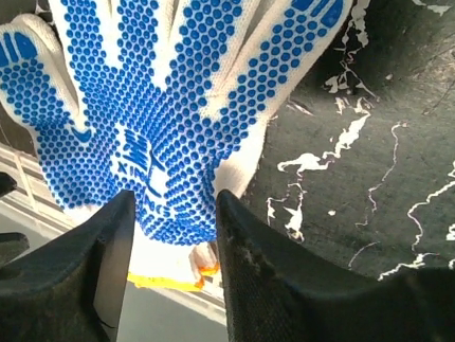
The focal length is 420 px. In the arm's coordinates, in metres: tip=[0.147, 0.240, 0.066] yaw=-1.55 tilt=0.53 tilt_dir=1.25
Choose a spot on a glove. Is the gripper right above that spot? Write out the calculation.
Glove: at (197, 2)
Spot straight below the gripper: (214, 148)
Offset right in the image ≈ -0.012 m
Offset up in the image ≈ 0.058 m
Image right, in the arm's axes = (cos(yaw), sin(yaw)) = (cos(-1.55), sin(-1.55)) = (0.021, -1.000)
Image up, in the arm's axes = (-sin(yaw), cos(yaw)) = (1.000, 0.021)
Move = offset right × image right + offset up × image up = -0.012 × (0.021, -1.000) + 0.058 × (1.000, 0.021) = (0.058, 0.013) m
Target = tip + move = (0.147, 0.240) + (0.058, 0.013) = (0.205, 0.253) m
Distance to move = √(0.058² + 0.013²) = 0.059 m
Lined up (within 0.02 m)? 0.059 ≥ 0.02, so no
